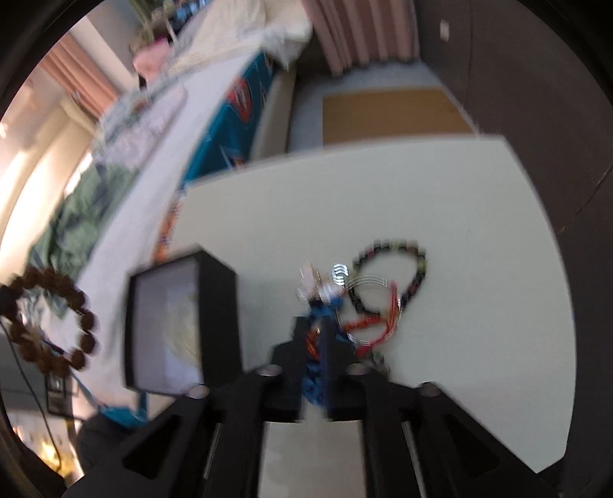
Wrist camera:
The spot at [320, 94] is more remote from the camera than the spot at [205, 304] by ninety centimetres.
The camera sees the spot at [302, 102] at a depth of one hundred seven centimetres.
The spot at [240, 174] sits twenty-eight centimetres from the camera.
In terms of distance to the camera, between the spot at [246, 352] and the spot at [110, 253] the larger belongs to the spot at [110, 253].
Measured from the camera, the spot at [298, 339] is ten centimetres away.
